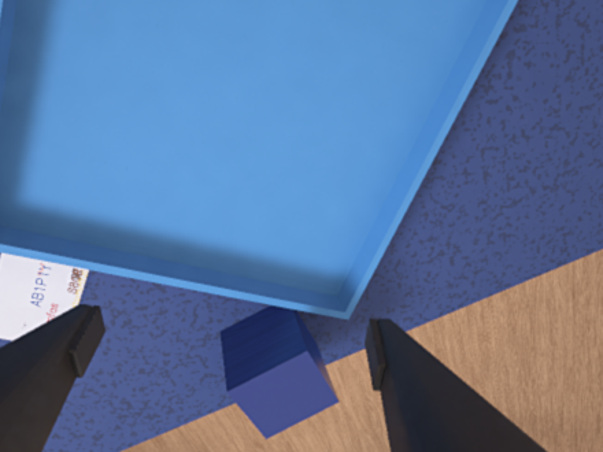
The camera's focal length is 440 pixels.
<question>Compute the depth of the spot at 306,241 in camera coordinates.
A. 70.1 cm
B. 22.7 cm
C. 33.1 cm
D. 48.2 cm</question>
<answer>C. 33.1 cm</answer>
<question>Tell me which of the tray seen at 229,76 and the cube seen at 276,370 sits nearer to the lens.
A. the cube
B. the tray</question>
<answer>B. the tray</answer>
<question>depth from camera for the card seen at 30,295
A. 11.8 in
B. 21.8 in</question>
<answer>A. 11.8 in</answer>
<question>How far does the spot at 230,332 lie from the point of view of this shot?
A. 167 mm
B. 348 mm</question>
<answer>B. 348 mm</answer>
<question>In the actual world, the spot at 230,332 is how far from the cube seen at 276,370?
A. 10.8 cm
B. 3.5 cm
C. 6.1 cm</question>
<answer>C. 6.1 cm</answer>
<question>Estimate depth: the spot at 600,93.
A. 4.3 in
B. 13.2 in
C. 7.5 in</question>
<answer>B. 13.2 in</answer>
